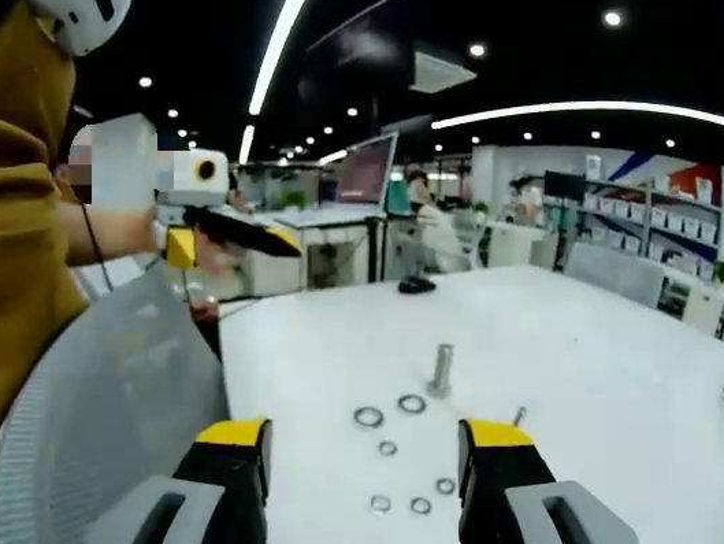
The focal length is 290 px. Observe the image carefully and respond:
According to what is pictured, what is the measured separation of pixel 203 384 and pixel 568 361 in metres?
0.563

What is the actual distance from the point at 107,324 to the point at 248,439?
0.183m

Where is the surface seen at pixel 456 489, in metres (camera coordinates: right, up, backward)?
(0.085, -0.188, -0.192)

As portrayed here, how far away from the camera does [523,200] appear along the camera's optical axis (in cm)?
304.7

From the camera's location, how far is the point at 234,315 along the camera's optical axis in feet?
1.762

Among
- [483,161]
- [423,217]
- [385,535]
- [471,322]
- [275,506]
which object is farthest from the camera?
[483,161]

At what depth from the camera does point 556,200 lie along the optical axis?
8.501ft

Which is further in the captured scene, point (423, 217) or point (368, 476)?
point (423, 217)

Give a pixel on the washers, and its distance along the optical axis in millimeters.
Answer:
(388, 448), 247 millimeters

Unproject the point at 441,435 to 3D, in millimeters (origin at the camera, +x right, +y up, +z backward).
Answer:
(85, -169, -262)

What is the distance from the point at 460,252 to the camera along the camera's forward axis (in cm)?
226.5

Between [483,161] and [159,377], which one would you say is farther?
[483,161]

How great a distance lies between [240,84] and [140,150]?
1.487 metres

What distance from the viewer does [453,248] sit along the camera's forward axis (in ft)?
7.442

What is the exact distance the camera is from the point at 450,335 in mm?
495

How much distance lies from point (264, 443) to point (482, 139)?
5145 millimetres

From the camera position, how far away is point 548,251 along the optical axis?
9.079 feet

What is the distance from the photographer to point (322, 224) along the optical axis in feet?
2.391
